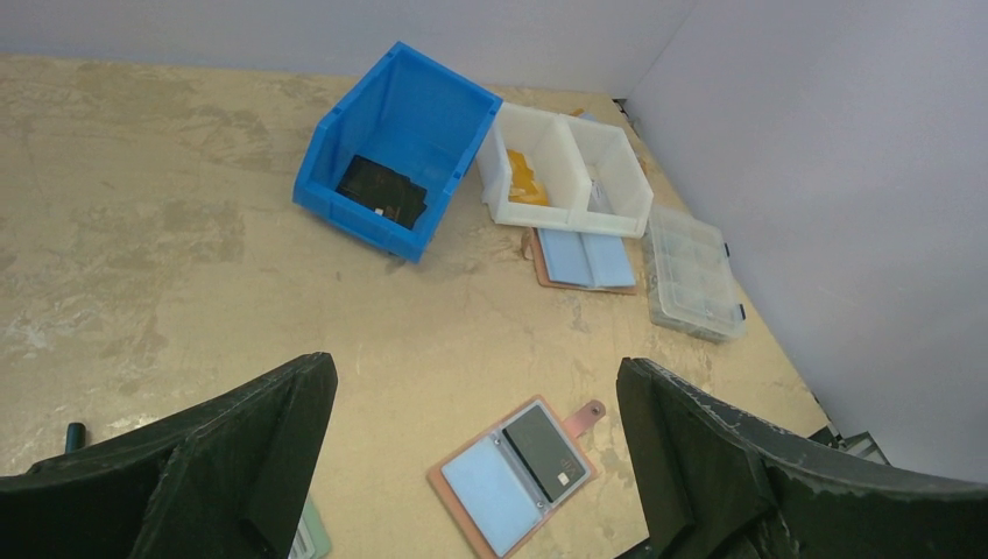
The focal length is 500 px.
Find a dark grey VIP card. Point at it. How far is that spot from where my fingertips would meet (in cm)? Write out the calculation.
Where the fingertips would meet: pixel (474, 366), depth ≈ 14.8 cm
Dark grey VIP card: pixel (557, 471), depth ≈ 50.7 cm
Ahead = object depth − fingertip depth = 50.7 − 14.8 = 35.9 cm
Right of the fingertips ≈ 6.5 cm
Down from the fingertips ≈ 16.6 cm
Straight-line distance = √(ahead² + right² + down²) = √(35.9² + 6.5² + 16.6²) = 40.1 cm
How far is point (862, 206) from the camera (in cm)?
70.5
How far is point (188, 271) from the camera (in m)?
0.481
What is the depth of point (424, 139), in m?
0.702
